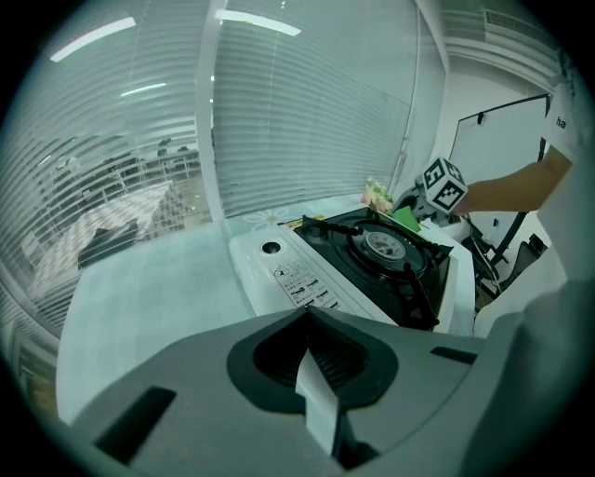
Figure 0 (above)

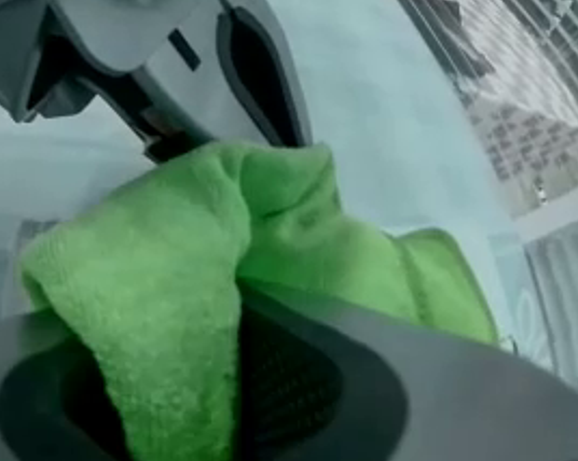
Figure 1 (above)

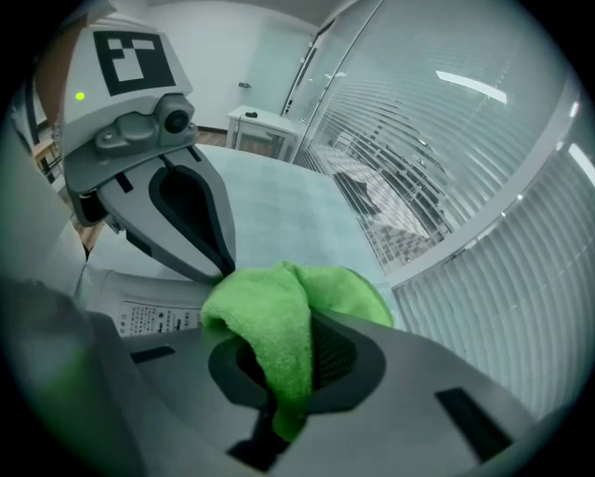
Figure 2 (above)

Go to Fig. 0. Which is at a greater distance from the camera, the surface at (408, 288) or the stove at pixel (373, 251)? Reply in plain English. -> The stove at pixel (373, 251) sits farther back.
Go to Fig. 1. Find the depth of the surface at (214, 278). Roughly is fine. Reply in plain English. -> It's about 96 millimeters away.
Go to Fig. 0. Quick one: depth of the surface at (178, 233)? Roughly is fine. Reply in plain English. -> Looks like 298 millimeters.
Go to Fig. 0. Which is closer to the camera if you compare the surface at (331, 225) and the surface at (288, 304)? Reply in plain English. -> The surface at (288, 304) is nearer the lens.
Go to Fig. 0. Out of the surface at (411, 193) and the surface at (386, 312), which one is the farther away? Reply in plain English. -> The surface at (411, 193) is more distant.
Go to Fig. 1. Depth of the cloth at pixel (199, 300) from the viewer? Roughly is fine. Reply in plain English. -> It's 91 millimeters away.
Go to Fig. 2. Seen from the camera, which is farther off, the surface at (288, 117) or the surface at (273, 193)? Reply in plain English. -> The surface at (288, 117) is farther.
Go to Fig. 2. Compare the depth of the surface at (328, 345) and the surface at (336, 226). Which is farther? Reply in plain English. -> The farther one is the surface at (336, 226).
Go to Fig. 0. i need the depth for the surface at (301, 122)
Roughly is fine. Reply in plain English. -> Roughly 361 millimeters from the viewpoint.
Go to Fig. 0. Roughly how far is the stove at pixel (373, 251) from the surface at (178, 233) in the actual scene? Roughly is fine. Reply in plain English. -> 442 millimeters or so.
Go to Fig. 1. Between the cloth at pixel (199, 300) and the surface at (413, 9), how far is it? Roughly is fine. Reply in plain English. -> Looks like 667 millimeters.
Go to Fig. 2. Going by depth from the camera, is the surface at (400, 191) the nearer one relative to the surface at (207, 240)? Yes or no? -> no
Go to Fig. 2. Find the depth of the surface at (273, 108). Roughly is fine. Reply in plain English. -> Approximately 2044 millimeters.
